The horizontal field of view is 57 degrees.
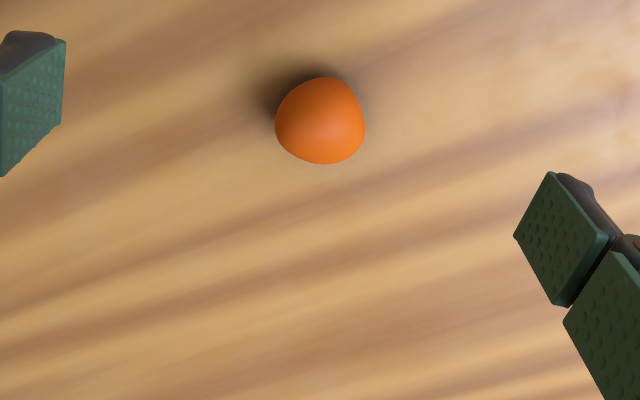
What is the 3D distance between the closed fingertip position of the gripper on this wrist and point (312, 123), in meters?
0.079

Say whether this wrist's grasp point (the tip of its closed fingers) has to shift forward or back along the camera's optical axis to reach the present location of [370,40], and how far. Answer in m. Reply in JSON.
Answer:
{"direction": "forward", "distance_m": 0.095}

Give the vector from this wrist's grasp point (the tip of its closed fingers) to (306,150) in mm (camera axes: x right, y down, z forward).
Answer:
(-3, -6, 85)

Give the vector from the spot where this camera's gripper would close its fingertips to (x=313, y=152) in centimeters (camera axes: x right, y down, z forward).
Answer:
(0.0, -0.5, 8.5)

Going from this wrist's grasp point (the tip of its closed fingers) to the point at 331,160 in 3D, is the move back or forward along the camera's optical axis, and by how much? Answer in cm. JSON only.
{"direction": "forward", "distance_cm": 9.4}

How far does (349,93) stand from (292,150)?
1.39 inches

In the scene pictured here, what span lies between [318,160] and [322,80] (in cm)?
3.5

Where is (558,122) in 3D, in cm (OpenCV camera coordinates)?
(11.3, -3.7, 27.8)

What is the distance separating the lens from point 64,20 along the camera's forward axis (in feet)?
0.887

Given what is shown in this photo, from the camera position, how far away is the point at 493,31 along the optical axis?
25.9 centimetres

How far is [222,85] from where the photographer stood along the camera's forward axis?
28.1 cm

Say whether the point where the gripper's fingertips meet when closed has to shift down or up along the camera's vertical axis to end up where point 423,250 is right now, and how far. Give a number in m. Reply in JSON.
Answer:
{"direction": "down", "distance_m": 0.043}

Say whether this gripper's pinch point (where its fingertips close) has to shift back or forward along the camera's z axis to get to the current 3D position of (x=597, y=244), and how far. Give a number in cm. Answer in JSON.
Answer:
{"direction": "back", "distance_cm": 2.3}

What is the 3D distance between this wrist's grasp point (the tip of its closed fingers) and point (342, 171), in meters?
0.130

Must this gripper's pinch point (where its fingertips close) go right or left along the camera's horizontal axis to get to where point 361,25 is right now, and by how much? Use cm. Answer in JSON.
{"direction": "right", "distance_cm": 2.1}

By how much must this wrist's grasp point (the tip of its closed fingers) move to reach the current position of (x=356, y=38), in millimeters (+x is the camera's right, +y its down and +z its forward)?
(19, -57, 95)

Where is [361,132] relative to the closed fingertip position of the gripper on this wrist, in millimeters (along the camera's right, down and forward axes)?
(21, -14, 90)

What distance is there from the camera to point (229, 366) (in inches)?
14.71

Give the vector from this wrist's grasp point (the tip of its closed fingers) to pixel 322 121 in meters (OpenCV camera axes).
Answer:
(0.004, -0.017, 0.076)

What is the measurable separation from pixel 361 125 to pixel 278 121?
36mm
